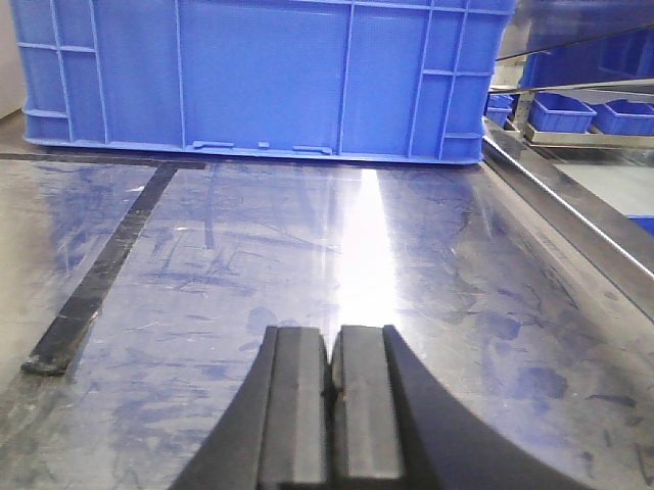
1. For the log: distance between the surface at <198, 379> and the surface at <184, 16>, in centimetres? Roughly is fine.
31 centimetres
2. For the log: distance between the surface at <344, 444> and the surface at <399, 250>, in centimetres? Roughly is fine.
25 centimetres
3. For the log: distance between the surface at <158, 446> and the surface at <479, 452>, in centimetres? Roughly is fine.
15 centimetres
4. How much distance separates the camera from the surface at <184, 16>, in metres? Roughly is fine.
0.41 metres
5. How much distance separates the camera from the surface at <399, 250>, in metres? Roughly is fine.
0.33 metres
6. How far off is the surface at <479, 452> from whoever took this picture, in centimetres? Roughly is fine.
7 centimetres
